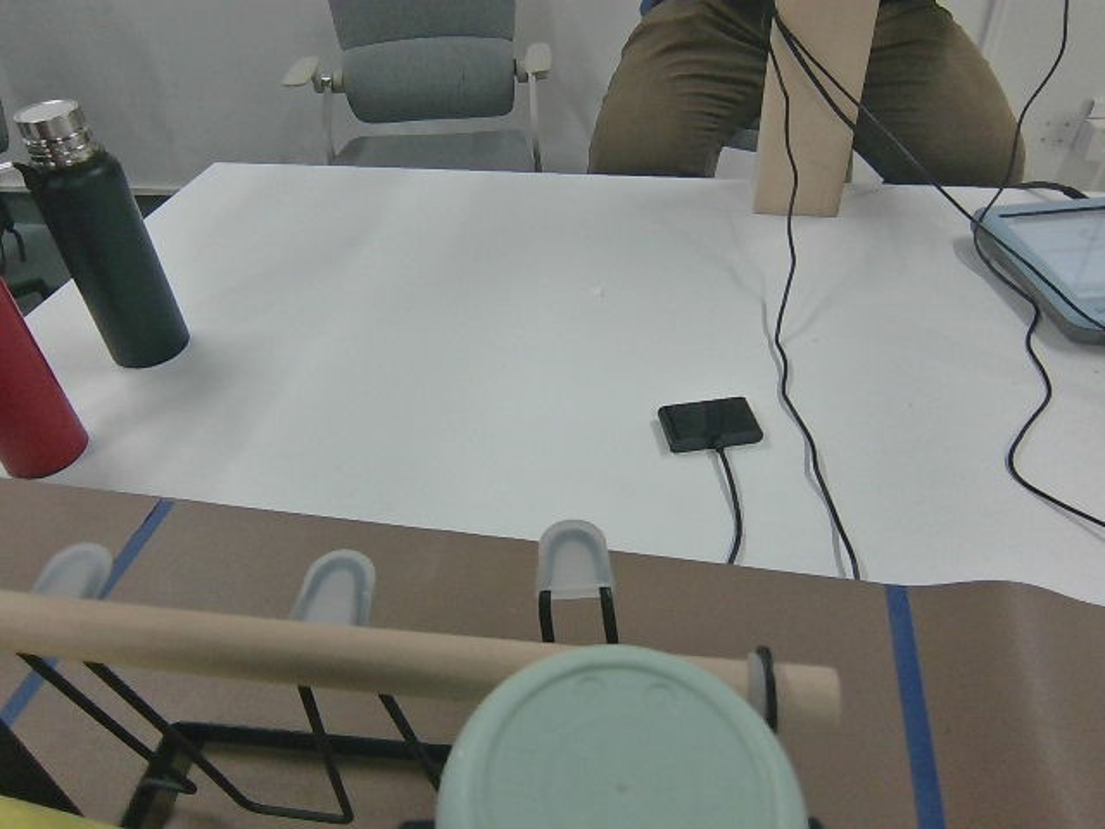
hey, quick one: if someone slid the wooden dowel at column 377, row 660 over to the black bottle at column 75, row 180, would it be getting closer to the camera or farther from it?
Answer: farther
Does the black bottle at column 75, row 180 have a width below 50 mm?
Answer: no
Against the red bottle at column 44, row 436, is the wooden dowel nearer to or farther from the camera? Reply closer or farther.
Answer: closer
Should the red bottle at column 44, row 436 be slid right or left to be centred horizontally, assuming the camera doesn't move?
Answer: right
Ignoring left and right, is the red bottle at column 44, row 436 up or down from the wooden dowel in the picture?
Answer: up
